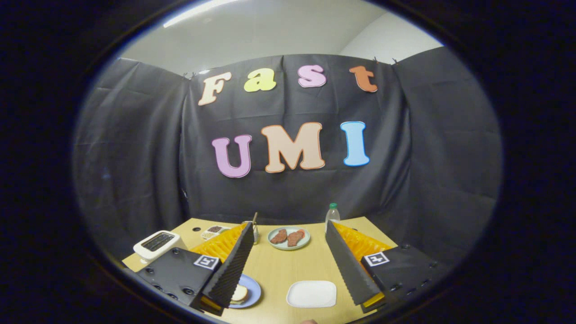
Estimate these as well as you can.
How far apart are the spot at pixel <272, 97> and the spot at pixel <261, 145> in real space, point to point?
Roughly 34.2 centimetres.
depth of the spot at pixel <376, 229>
61.7 centimetres or so.
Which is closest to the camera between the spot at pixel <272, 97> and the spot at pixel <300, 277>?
It looks like the spot at pixel <300, 277> is nearer.
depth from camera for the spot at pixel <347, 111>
It's roughly 76.3 centimetres from the lens.
